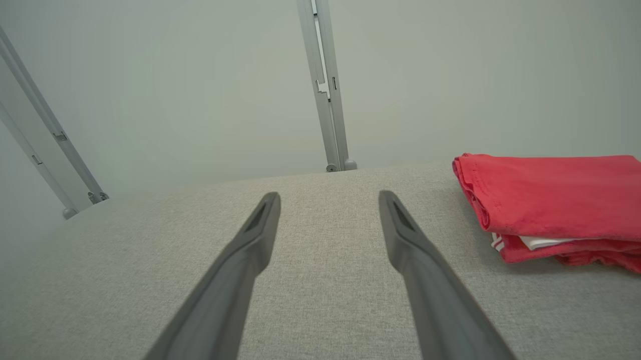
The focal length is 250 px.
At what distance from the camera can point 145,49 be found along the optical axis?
622 mm

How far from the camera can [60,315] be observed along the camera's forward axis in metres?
0.28

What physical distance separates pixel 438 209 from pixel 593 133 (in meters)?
0.59

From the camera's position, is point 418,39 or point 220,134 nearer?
point 418,39

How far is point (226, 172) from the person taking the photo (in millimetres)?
793

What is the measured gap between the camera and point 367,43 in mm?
566

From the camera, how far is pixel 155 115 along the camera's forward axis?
0.72 metres

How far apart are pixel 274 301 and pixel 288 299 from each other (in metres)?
0.01

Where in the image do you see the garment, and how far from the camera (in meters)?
(550, 197), 0.224 meters

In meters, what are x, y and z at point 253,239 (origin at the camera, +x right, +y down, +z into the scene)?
(-0.022, 0.020, 0.083)

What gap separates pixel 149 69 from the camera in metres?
0.65

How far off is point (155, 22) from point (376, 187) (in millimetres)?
661

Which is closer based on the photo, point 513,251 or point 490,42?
point 513,251

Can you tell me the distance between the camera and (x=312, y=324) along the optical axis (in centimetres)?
21.7

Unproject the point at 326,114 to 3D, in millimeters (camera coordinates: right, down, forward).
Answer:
(20, -173, 656)

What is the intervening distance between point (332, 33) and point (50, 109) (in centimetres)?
93.7

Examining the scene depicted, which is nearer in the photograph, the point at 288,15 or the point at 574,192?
the point at 574,192

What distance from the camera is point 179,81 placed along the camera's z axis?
66.0 cm
